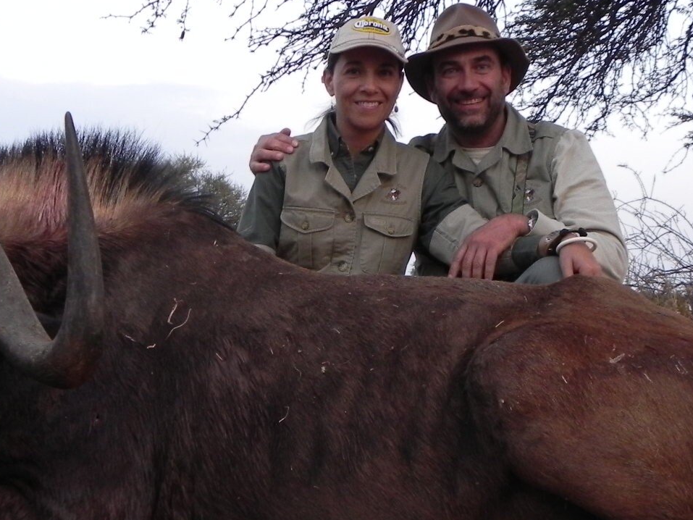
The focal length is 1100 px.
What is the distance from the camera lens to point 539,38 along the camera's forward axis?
767cm

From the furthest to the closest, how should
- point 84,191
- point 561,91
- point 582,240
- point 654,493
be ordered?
1. point 561,91
2. point 582,240
3. point 654,493
4. point 84,191

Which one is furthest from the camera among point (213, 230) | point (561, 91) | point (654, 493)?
point (561, 91)

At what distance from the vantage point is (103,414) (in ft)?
11.6

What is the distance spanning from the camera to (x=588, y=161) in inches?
227

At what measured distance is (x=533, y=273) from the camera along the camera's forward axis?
505cm

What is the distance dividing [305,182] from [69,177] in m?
3.07

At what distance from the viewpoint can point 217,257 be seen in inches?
159

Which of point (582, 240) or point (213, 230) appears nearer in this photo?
point (213, 230)

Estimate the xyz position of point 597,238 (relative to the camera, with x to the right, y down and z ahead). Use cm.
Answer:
(117, -10, 538)

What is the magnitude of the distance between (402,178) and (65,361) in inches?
120

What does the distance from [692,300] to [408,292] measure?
367 cm

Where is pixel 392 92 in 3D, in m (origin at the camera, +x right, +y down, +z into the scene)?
(0.22, -0.83, 5.60)

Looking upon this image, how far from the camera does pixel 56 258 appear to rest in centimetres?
361

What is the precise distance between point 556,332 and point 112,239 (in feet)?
5.09

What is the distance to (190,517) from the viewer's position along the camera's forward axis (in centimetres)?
364

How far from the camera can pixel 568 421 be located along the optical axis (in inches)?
138

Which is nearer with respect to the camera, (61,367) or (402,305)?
(61,367)

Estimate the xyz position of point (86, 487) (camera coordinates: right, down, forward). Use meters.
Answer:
(-0.83, 0.73, 3.45)

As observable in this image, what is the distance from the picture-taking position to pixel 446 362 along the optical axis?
12.5 feet

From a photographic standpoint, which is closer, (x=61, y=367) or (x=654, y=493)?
(x=61, y=367)

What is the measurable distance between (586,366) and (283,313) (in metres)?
1.04

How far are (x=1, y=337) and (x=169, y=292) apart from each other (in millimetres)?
933
